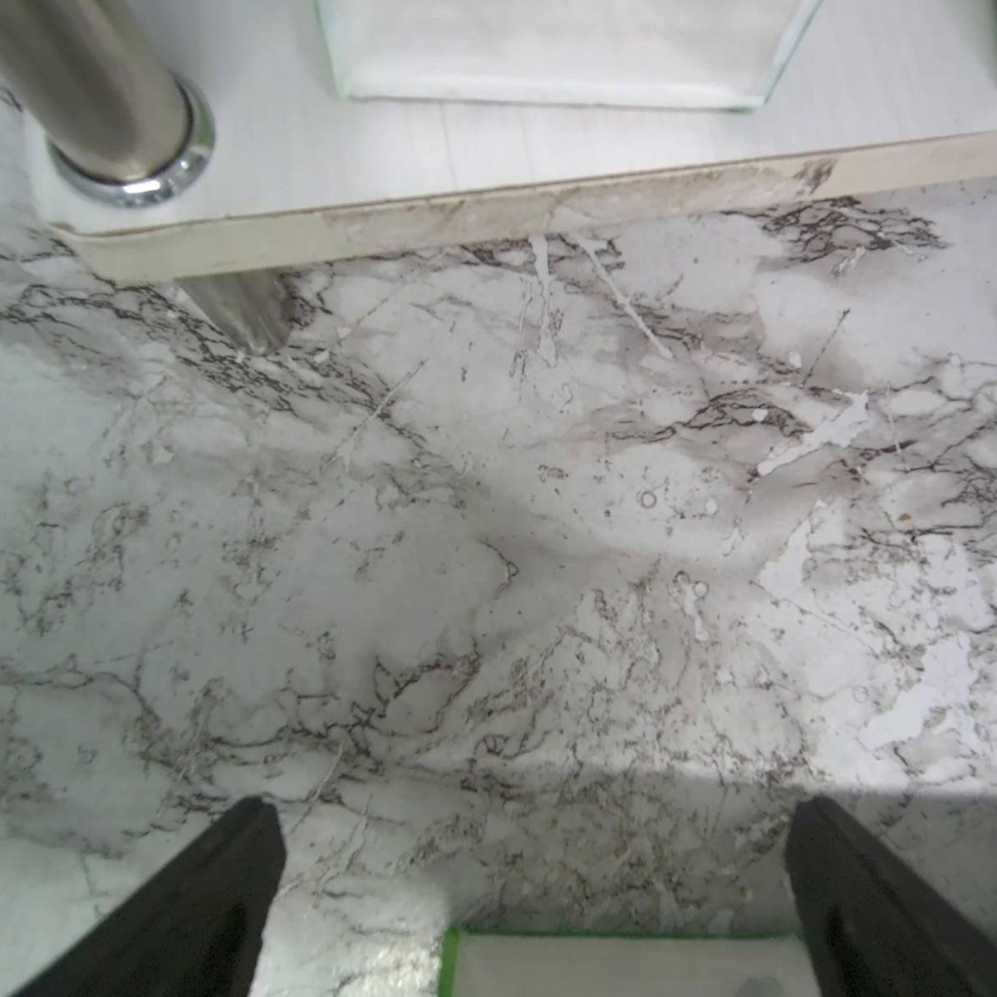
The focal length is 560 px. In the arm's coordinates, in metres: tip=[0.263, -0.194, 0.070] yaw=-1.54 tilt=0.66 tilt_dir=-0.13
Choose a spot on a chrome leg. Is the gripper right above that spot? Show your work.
Chrome leg: pixel (238, 299)
Going straight down, the gripper lands at: (496, 741)
Offset right in the picture ≈ -0.070 m
Offset up in the picture ≈ 0.110 m
Picture right, in the arm's axes = (cos(yaw), sin(yaw)) = (cos(-1.54), sin(-1.54)) = (0.031, -1.000)
Picture up, in the arm's axes = (-sin(yaw), cos(yaw)) = (1.000, 0.031)
Move = offset right × picture right + offset up × picture up = -0.070 × (0.031, -1.000) + 0.110 × (1.000, 0.031) = (0.108, 0.073) m
Goal = tip + move = (0.263, -0.194) + (0.108, 0.073) = (0.371, -0.121) m
Length of the move = √(0.108² + 0.073²) = 0.130 m
Lined up (within 0.02 m)? 0.130 ≥ 0.02, so no
